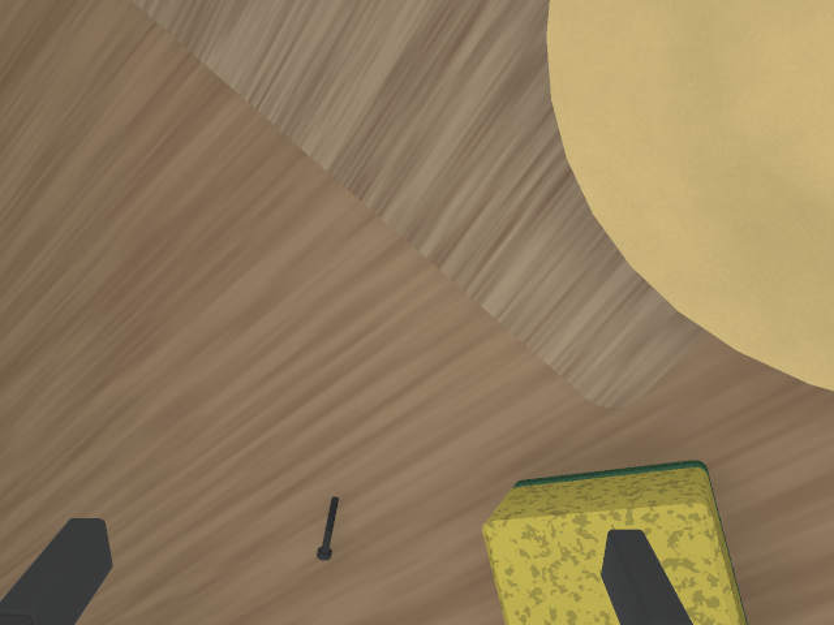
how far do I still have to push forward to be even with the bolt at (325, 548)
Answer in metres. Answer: ~0.085 m
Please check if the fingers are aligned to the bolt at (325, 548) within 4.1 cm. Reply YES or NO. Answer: NO
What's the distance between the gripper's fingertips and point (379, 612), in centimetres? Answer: ~12.0 cm
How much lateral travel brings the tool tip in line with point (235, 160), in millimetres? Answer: 61 mm left
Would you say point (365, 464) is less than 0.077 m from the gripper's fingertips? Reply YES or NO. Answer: NO
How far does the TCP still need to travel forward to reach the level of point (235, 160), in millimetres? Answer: ~144 mm
